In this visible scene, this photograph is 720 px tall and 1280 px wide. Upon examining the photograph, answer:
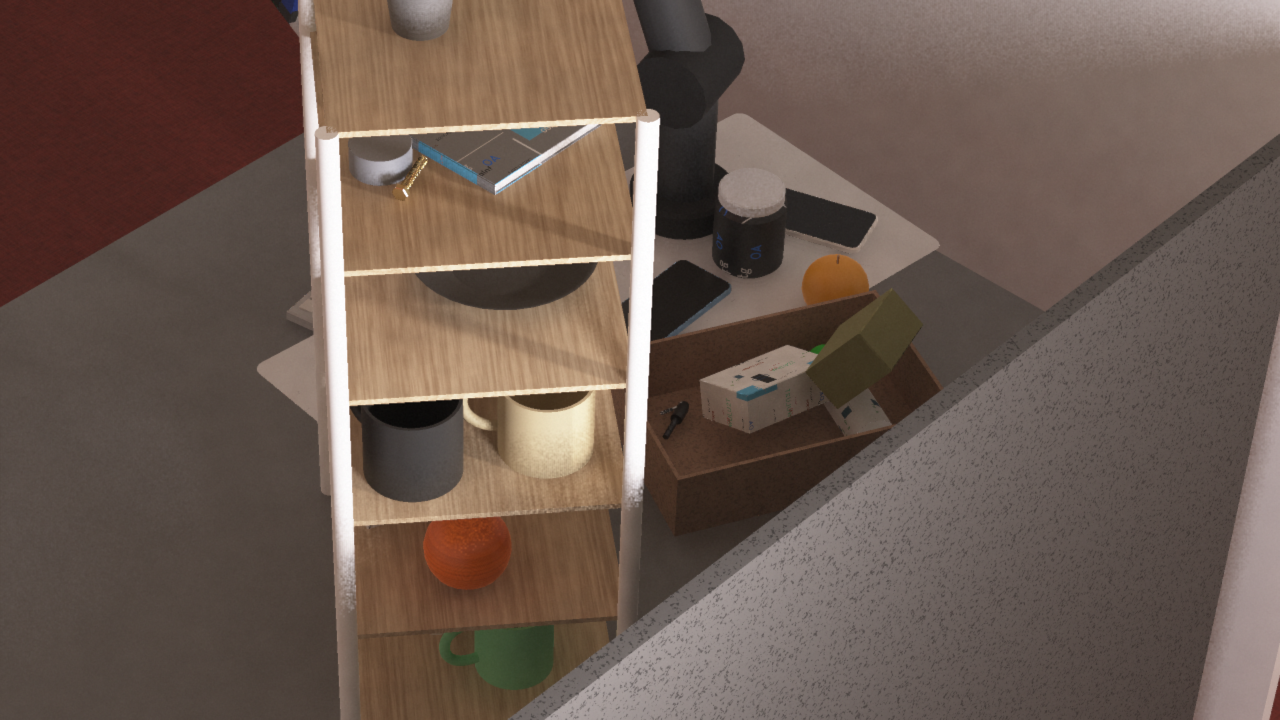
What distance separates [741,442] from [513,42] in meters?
0.777

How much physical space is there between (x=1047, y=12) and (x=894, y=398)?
0.486m

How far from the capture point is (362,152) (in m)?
2.569

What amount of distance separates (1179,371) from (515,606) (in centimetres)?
69.2

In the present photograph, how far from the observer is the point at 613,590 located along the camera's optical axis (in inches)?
110.63

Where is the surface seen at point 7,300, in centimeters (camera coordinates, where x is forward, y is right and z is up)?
(458.4, -92.0, 8.7)

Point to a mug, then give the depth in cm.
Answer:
[412, 448], 264.9 cm

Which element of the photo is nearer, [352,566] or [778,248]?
[352,566]

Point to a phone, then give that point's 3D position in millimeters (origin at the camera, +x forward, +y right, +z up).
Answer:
[827,222], at (3440, 205, 150)

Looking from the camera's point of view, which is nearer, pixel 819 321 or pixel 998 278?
pixel 819 321

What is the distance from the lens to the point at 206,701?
288.5 centimetres

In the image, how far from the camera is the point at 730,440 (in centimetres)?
317.3

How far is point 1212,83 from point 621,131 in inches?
26.71

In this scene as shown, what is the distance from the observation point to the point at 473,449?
8.999 ft

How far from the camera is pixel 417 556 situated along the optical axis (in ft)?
9.301

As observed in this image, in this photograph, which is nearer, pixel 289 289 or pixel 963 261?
pixel 289 289

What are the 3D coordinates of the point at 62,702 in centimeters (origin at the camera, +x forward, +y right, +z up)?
(287.9, -52.8, -31.3)

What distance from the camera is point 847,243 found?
3413 mm

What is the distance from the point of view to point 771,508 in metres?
3.096
